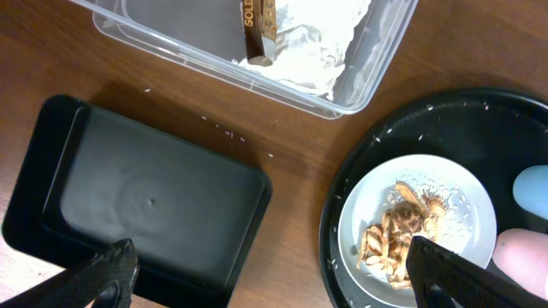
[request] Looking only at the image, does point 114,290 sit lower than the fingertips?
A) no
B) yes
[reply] B
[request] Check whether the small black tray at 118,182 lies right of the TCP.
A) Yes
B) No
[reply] B
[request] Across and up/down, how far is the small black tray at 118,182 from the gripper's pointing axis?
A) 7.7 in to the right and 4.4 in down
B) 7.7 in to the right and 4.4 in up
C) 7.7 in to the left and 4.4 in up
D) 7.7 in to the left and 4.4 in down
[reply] D
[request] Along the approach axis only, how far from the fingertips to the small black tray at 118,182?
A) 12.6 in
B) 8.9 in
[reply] B
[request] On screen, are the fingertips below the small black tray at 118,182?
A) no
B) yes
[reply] B
